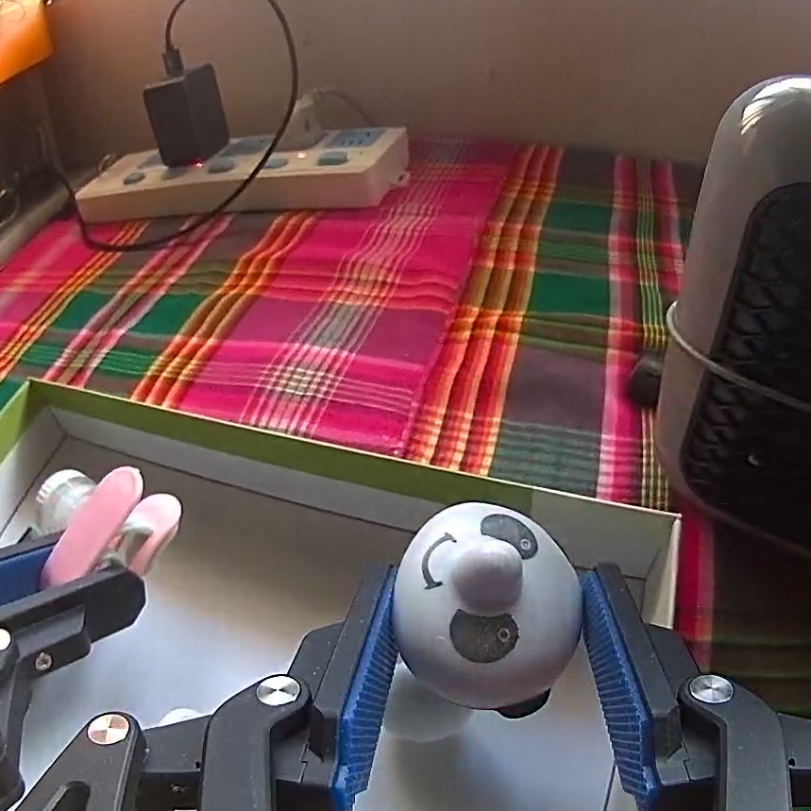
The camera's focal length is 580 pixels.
Q: If every pixel's x is replaced by image width minus x, does the white ball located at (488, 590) then sit to the right or left of the power strip?
A: left
Q: After trading the spots of the white ball and the power strip, which way would the white ball have moved in the picture, left or right?
A: left
Q: If the arm drove the camera straight at either of the white ball or the power strip at the same speed, which would leave less time to stop before impact?
A: the white ball
